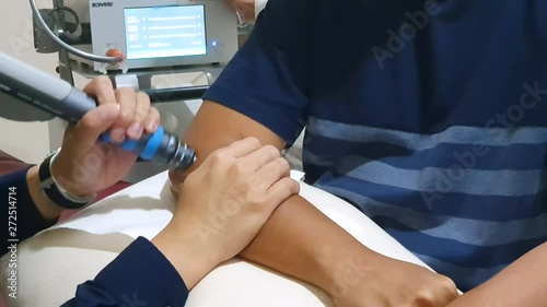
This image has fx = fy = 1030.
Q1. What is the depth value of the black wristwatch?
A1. About 1.31 m from the camera.

